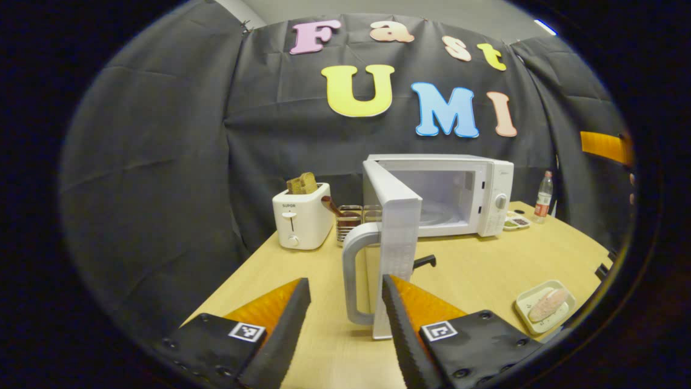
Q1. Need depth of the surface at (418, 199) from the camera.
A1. Approximately 0.142 m.

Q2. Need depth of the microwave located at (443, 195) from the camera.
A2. Approximately 0.663 m.

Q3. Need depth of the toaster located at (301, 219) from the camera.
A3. Approximately 0.512 m.

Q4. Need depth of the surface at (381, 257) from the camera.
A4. Approximately 0.156 m.

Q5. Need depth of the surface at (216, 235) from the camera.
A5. Approximately 0.705 m.

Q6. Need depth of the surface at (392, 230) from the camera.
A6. Approximately 0.149 m.

